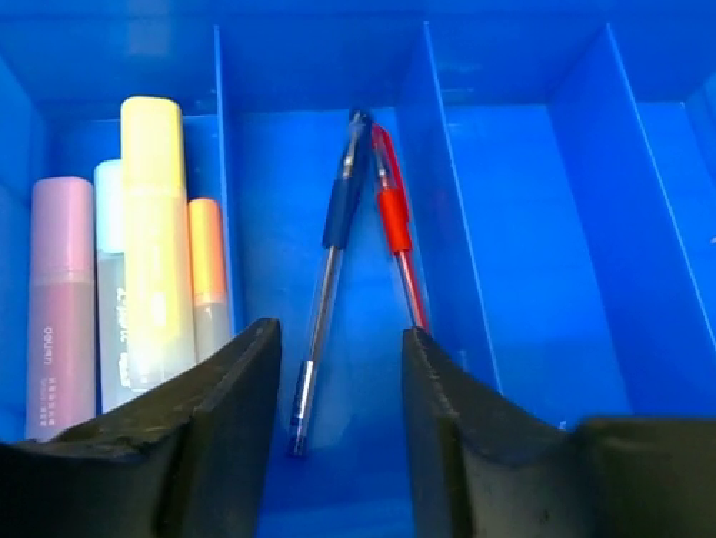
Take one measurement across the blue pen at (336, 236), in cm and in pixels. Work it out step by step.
Real span: about 15.5 cm
Edges: (289, 452), (364, 112)
Span in the image = sqrt((364 - 289)^2 + (452 - 112)^2) = 348 px
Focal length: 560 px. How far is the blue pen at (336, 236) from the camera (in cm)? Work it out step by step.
Depth = focal length * real span / span in the image = 560 * 15.5 / 348 = 24.9 cm
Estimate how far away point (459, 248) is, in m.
0.201
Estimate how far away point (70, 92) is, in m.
0.229
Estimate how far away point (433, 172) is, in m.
0.223
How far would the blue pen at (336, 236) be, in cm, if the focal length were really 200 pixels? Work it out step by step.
Depth = focal length * real span / span in the image = 200 * 15.5 / 348 = 8.9 cm
